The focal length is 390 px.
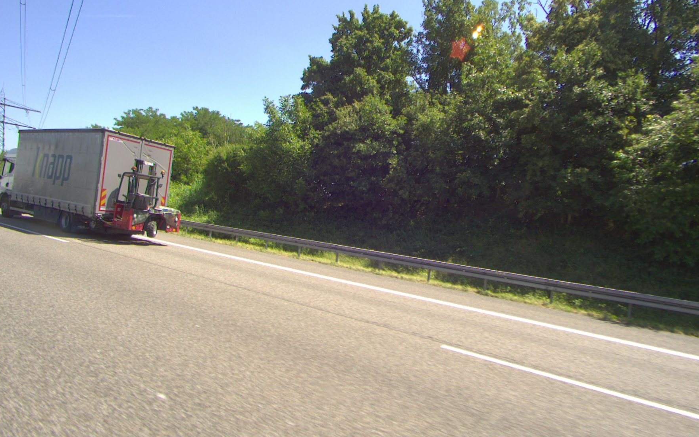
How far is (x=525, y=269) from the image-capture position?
15.6 m

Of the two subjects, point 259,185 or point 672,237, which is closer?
point 672,237

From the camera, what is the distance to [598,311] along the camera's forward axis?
1235 cm

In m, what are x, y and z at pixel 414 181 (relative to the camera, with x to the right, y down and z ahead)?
(3.30, -1.77, 19.74)

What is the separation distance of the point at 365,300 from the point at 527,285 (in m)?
6.07

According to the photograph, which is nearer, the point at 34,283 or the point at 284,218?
the point at 34,283

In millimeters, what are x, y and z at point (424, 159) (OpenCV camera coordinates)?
(3836, -2878, 20026)

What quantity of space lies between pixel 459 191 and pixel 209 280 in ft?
41.0

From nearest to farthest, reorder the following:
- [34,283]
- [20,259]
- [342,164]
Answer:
[34,283] < [20,259] < [342,164]

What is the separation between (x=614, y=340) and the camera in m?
7.93

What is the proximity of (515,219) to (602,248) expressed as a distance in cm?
398

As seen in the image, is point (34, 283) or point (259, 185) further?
point (259, 185)

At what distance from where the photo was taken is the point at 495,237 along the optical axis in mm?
17509

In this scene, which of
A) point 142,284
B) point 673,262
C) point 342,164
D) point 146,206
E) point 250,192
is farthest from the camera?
point 250,192

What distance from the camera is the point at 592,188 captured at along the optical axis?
49.7ft

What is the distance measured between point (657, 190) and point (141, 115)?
62218 millimetres

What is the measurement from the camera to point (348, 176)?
21.6 metres

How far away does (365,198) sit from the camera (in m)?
20.6

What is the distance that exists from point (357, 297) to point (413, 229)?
1151 cm

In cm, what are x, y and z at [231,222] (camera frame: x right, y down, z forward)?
(-727, 22, 2437)

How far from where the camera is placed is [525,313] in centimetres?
947

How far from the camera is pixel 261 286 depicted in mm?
8619

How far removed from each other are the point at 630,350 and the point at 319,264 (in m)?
10.2
